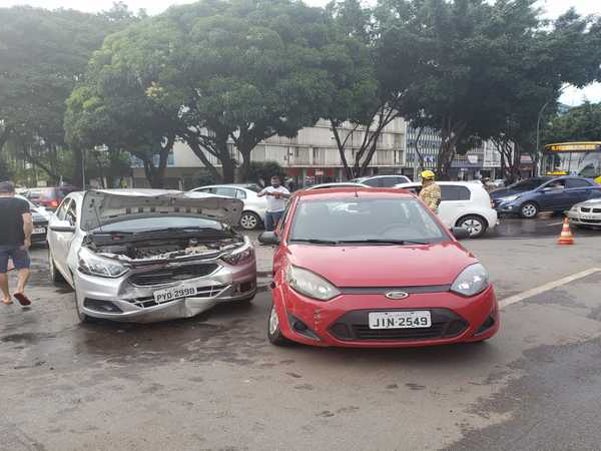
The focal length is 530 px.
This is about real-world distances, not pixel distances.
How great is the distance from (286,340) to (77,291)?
246cm

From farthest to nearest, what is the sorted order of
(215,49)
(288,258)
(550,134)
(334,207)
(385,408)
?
1. (550,134)
2. (215,49)
3. (334,207)
4. (288,258)
5. (385,408)

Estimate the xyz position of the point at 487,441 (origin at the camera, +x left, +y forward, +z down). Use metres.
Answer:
(-1.08, 3.14, 1.25)

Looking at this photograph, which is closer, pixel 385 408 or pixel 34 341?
pixel 385 408

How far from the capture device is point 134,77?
20562 mm

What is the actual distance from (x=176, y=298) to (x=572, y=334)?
12.8 ft

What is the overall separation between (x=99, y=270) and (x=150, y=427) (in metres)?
2.51

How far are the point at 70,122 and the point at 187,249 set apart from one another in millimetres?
20499

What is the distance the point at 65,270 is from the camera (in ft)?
23.2

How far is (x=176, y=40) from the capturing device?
66.0 feet

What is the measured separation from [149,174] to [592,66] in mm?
24350

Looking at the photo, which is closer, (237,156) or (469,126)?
(469,126)

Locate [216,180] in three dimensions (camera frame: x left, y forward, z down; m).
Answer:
(4.41, 27.72, -2.34)

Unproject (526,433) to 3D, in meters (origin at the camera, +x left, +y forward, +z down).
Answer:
(-1.34, 3.23, 1.23)

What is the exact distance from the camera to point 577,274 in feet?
27.1

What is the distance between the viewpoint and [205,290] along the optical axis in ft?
18.6

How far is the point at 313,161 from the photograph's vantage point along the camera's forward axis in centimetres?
5917

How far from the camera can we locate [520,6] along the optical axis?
23848 millimetres

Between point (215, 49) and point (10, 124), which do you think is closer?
point (215, 49)

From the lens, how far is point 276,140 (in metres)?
53.8

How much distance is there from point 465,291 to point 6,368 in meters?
3.88

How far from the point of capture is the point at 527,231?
15127mm

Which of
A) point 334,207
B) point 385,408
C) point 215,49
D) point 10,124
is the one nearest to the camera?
point 385,408
